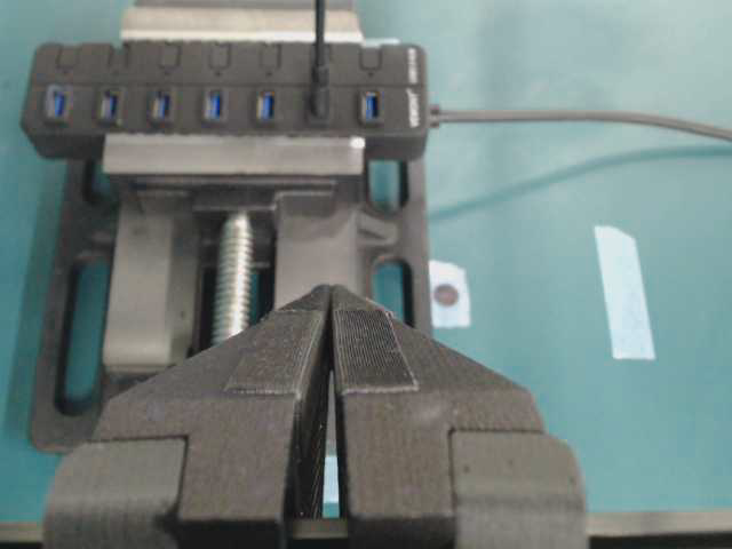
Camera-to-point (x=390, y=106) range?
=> 29.0 cm
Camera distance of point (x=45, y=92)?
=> 29.0 cm
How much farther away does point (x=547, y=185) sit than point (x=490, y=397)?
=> 26.2 cm
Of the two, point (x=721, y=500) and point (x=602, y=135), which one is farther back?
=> point (x=602, y=135)
